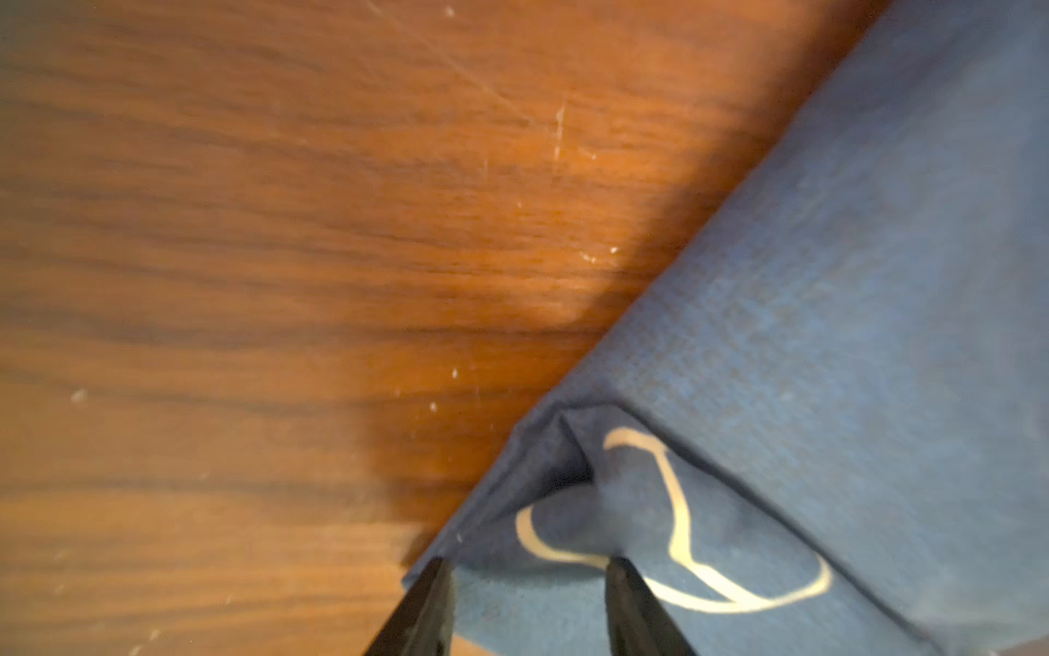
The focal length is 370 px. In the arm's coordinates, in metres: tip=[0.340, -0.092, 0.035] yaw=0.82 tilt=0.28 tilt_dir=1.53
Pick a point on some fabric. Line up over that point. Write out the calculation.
Fabric: pixel (858, 397)
Going straight down, the gripper lands at: (524, 549)
Gap right in the picture ≈ 0.076 m
Gap up in the picture ≈ 0.040 m
Picture right, in the arm's axes = (cos(yaw), sin(yaw)) = (cos(0.82), sin(0.82)) = (0.682, 0.731)
Picture up, in the arm's axes = (-sin(yaw), cos(yaw)) = (-0.731, 0.682)
Move = gap right · picture right + gap up · picture up = 0.076 · (0.682, 0.731) + 0.040 · (-0.731, 0.682) = (0.023, 0.083) m
Goal = tip + move = (0.340, -0.092) + (0.023, 0.083) = (0.363, -0.009) m
Distance to move = √(0.023² + 0.083²) = 0.086 m
Lined up to begin with (within 0.02 m)? 0.086 ≥ 0.02, so no
